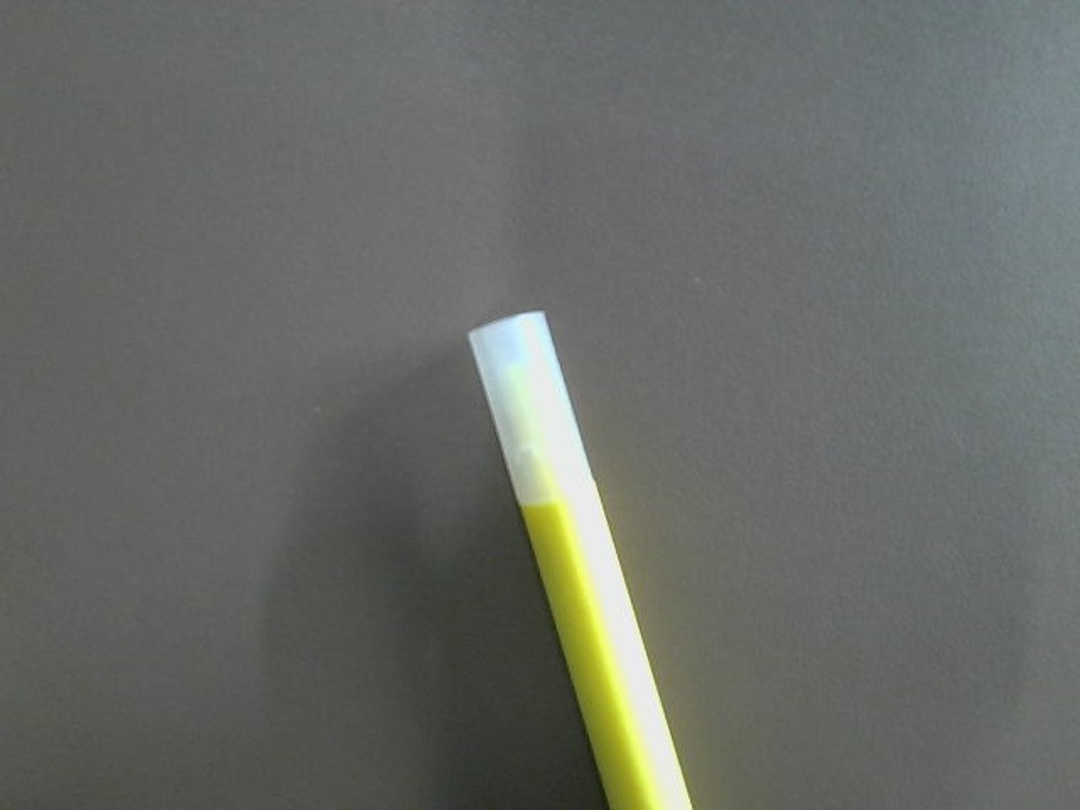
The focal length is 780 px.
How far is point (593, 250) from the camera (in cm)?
15.9
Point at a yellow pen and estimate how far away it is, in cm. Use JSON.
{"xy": [589, 625], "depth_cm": 14.7}
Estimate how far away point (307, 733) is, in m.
0.16
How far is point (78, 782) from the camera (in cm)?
16.0
